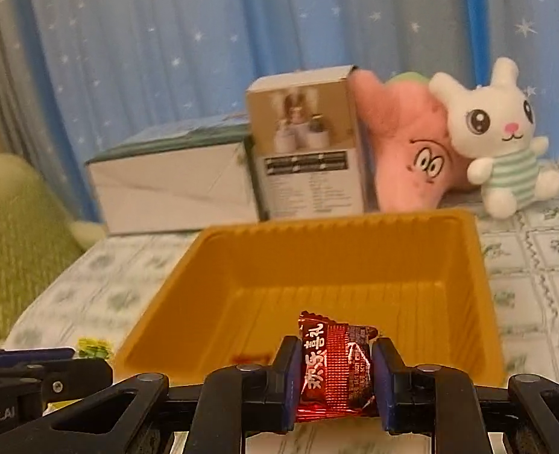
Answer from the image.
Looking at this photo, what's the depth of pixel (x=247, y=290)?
Looks like 47.3 centimeters.
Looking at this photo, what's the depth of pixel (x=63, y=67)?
Looks like 120.0 centimeters.
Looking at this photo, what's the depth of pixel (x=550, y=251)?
Looks like 41.8 centimeters.
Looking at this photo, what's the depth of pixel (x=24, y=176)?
Looks like 129.9 centimeters.
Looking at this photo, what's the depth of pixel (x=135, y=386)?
Looks like 8.8 centimeters.
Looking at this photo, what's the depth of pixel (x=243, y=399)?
Looks like 8.9 centimeters.
